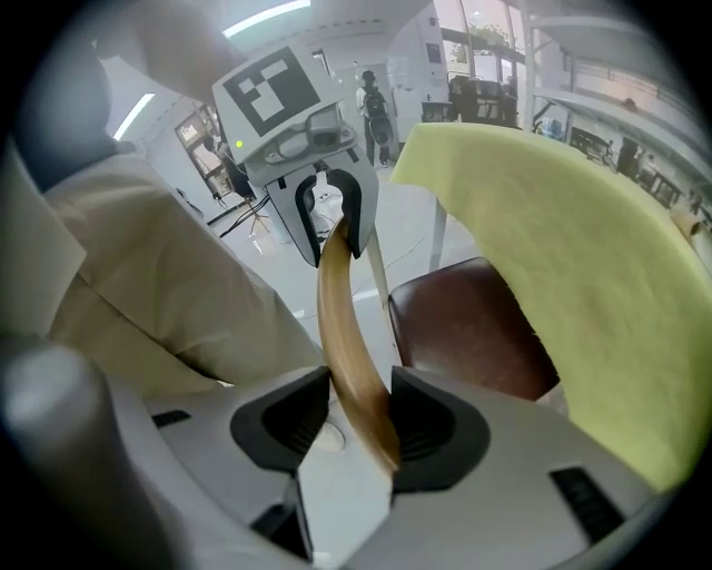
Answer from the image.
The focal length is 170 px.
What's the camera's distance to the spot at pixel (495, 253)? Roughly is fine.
about 0.3 m
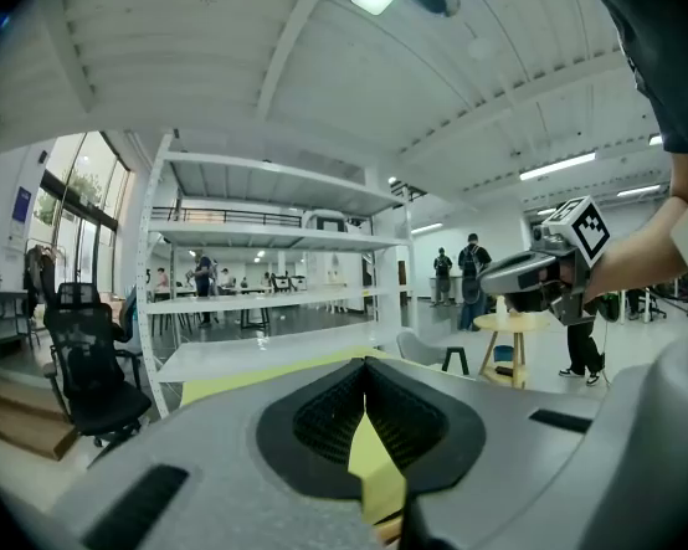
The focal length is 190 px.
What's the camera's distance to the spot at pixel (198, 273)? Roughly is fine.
about 3.1 m
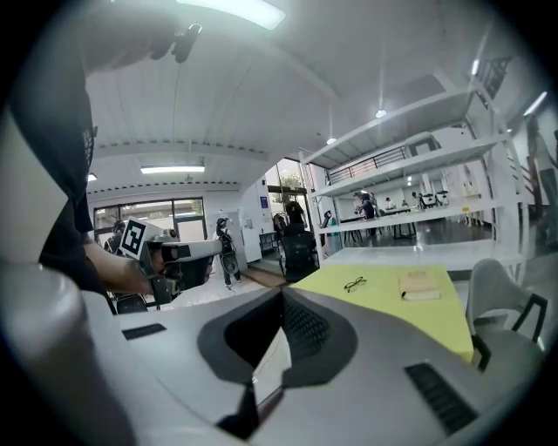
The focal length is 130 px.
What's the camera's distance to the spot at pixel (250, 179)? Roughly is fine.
about 4.1 m
